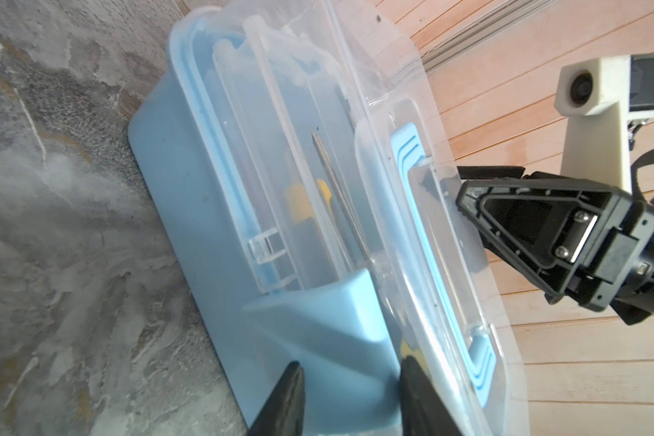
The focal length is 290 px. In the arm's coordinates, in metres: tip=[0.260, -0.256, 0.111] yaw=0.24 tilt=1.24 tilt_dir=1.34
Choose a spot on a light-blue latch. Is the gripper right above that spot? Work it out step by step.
Light-blue latch: pixel (327, 315)
Going straight down, the gripper lands at: (349, 376)
Error right in the image ≈ -0.012 m
Error up in the image ≈ 0.016 m
Image right, in the arm's axes = (cos(yaw), sin(yaw)) = (cos(0.24), sin(0.24)) = (0.971, 0.238)
Image up, in the arm's axes = (-sin(yaw), cos(yaw)) = (-0.238, 0.971)
Move = error right * image right + error up * image up = -0.012 * (0.971, 0.238) + 0.016 * (-0.238, 0.971) = (-0.015, 0.013) m
Target = tip + move = (0.260, -0.256) + (-0.015, 0.013) = (0.245, -0.243) m
Length of the move = sqrt((-0.015)^2 + 0.013^2) = 0.01985 m
Lined up (within 0.02 m)? 0.01985 < 0.02, so yes
